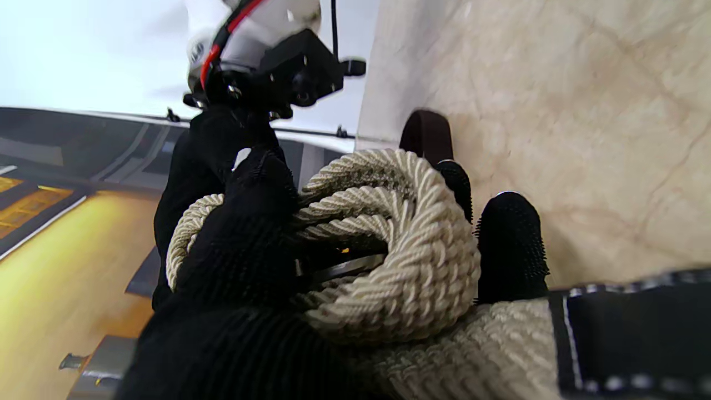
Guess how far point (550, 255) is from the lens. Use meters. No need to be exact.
0.18
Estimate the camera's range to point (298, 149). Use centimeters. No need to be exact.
102
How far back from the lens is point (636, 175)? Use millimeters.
133
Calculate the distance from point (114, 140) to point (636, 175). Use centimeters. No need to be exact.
115
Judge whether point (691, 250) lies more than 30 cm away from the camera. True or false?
false
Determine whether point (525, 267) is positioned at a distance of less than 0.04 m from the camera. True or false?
false
